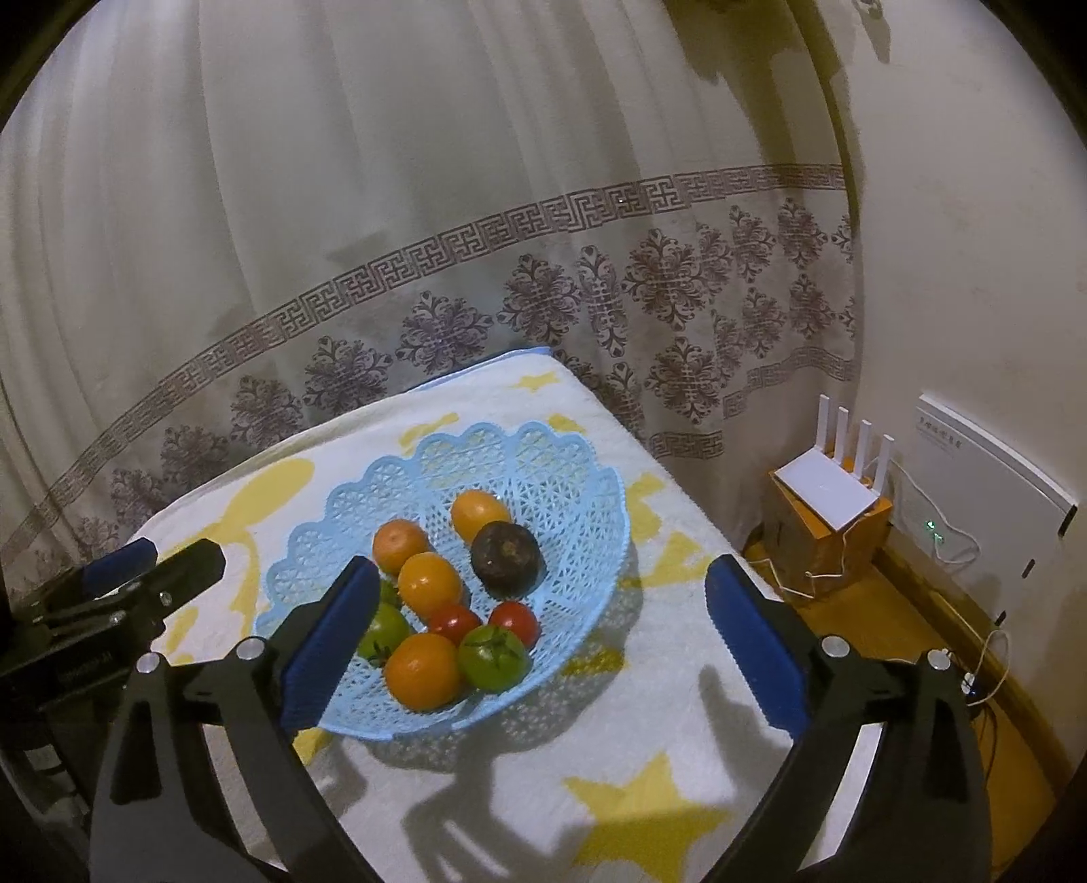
Input: I'm about to grab the dark round fruit @ (507, 559). How wide is it?
A) 1.0 inches
B) 1.5 inches
Output: B)
Input: how far away is the dark round fruit @ (507, 559) from the camera in this shot
A) 14.7 inches
B) 8.6 inches
Output: B)
Input: How do the light blue lattice basket and the white router @ (832, 492) compare, which is closer to the camera?
A) the white router
B) the light blue lattice basket
Output: B)
